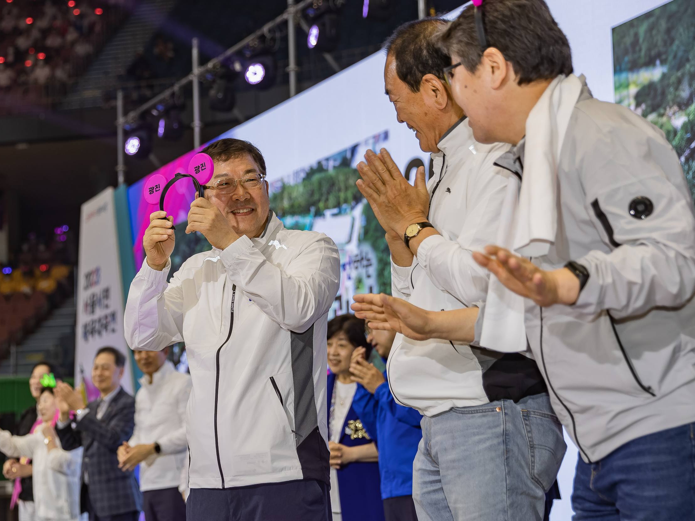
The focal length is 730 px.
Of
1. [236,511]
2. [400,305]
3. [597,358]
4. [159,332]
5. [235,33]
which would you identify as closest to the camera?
[597,358]

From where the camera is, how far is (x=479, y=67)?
1.37 meters

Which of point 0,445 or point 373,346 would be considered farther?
point 0,445

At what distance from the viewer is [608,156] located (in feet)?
3.94

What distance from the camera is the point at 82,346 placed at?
27.3 feet

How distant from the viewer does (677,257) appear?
1122 millimetres

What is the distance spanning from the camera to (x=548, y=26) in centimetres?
134

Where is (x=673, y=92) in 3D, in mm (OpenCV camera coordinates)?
(1391, -716, 3133)

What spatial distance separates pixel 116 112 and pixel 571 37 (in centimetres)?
1110

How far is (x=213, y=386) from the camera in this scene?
2059 millimetres

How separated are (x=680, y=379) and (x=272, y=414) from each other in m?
1.14

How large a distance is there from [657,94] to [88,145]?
13.1 m

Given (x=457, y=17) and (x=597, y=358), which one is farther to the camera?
(x=457, y=17)

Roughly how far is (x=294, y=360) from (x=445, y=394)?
2.04 ft

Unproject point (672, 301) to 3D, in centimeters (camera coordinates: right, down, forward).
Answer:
(51, 6, 114)

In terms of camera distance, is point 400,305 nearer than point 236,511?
Yes

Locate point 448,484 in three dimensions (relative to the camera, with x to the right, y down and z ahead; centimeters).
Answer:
(22, 48, 157)

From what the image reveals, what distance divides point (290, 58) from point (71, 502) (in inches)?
153

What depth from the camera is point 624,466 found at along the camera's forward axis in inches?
47.8

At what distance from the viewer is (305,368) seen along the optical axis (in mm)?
2100

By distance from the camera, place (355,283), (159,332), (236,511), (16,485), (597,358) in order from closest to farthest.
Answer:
(597,358) → (236,511) → (159,332) → (355,283) → (16,485)

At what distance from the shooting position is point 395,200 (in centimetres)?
170

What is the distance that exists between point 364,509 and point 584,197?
8.47 ft
